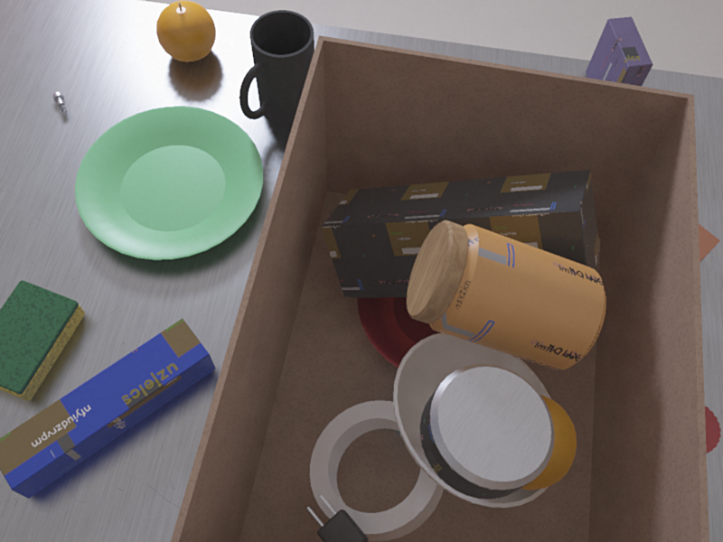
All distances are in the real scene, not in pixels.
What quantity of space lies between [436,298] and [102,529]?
358 mm

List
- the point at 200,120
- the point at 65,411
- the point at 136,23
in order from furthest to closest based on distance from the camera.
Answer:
1. the point at 136,23
2. the point at 200,120
3. the point at 65,411

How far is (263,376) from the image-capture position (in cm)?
58.7

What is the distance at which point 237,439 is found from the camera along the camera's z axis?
0.525 m

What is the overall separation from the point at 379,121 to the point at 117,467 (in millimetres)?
387

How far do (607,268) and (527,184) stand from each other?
0.167m

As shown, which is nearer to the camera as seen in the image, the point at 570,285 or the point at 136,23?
the point at 570,285

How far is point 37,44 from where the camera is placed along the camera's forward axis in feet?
2.851

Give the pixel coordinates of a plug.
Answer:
(339, 527)

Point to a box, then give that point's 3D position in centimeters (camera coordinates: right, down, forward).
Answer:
(620, 54), at (27.7, -23.2, 78.0)

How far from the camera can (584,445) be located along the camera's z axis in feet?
2.162

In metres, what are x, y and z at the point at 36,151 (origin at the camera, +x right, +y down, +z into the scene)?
(-0.355, -0.131, 0.797)

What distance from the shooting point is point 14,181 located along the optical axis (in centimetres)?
77.9

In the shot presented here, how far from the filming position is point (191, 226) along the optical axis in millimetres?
754

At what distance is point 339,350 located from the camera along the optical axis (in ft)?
2.283

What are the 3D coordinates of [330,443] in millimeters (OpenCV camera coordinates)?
(-25, 141, 594)

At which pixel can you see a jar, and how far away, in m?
[506, 295], 0.495 m

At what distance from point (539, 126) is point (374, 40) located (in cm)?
33.2

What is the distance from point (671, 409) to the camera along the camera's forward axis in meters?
0.494
